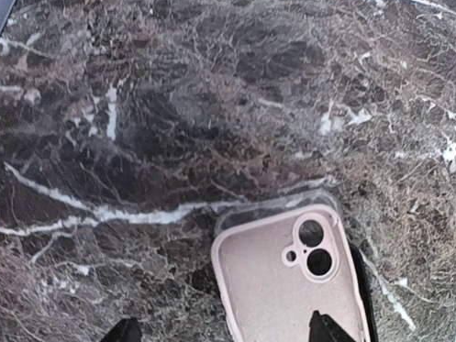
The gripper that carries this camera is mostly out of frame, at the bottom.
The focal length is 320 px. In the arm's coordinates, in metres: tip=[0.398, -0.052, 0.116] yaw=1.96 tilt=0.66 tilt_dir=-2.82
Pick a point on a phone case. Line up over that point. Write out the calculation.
Phone case: pixel (272, 292)
Where the gripper would land: (218, 300)
Gap right in the image: about 0.029 m
Gap up in the image: about 0.002 m
Image right, in the arm's axes = (cos(yaw), sin(yaw)) = (cos(1.96), sin(1.96)) = (-0.379, 0.925)
Image up, in the arm's axes = (-sin(yaw), cos(yaw)) = (-0.925, -0.379)
Move = gap right * image right + gap up * image up = 0.029 * (-0.379, 0.925) + 0.002 * (-0.925, -0.379) = (-0.013, 0.026) m
Target = tip + move = (0.398, -0.052) + (-0.013, 0.026) = (0.385, -0.026) m
Length of the move = sqrt((-0.013)^2 + 0.026^2) = 0.029 m
Lined up already (within 0.02 m)? 0.029 >= 0.02, so no
